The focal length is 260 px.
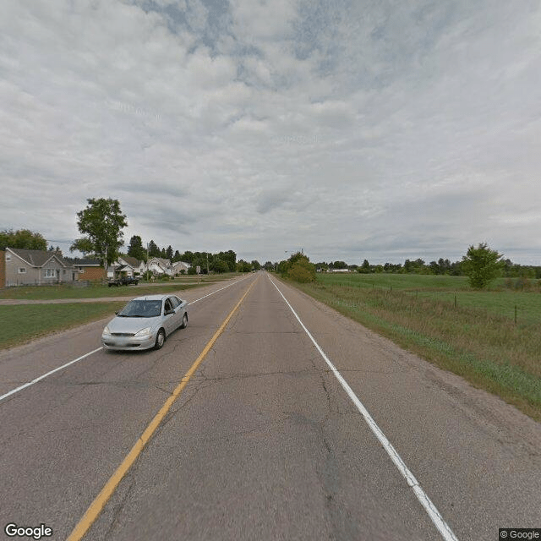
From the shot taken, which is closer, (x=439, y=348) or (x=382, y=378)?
(x=382, y=378)

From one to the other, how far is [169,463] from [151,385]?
2.50 metres

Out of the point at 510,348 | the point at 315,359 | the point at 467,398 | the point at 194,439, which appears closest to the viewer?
the point at 194,439

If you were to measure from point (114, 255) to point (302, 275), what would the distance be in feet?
111

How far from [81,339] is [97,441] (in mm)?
6942

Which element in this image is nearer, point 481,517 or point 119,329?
point 481,517

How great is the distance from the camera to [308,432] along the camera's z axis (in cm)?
386

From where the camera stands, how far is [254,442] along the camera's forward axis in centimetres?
360

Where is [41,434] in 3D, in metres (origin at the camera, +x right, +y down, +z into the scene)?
(-3.26, 2.34, 3.74)

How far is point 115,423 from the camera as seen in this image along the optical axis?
4.05 meters

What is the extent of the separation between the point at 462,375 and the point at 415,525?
476 centimetres

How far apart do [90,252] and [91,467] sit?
52.3 metres

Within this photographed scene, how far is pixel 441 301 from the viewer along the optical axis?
2414 cm

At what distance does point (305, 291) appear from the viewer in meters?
31.4

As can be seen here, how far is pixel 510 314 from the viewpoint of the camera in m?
19.2

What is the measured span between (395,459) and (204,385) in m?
3.61

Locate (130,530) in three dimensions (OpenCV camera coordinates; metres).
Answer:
(-1.25, 2.32, 2.35)

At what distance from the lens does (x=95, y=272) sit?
65438 millimetres

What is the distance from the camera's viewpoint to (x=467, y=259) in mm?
47062

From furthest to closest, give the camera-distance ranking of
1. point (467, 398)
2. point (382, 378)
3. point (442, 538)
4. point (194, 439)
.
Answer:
point (382, 378) → point (467, 398) → point (194, 439) → point (442, 538)

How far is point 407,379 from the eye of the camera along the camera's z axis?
5.77m

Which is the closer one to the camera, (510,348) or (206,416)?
(206,416)

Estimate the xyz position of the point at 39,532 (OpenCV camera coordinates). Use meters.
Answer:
(-2.09, 2.36, 2.37)
